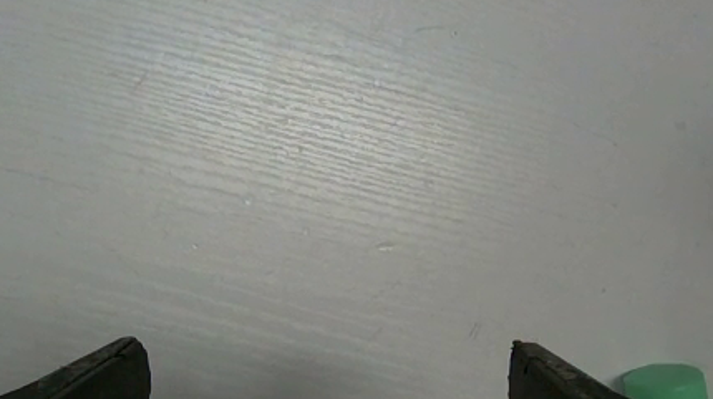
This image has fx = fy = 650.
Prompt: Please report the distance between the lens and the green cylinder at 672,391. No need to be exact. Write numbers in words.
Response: Ten inches

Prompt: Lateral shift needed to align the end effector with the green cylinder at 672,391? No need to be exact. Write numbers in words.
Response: Right five inches

